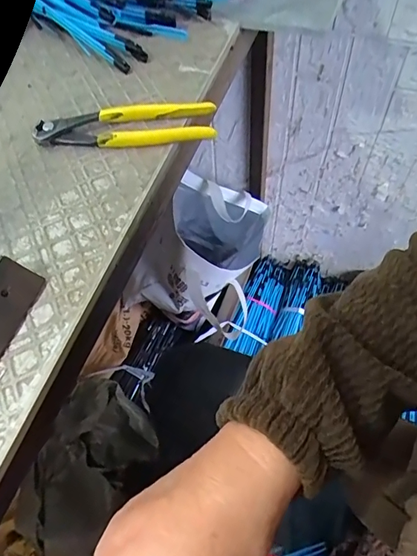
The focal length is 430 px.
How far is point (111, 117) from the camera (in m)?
0.388
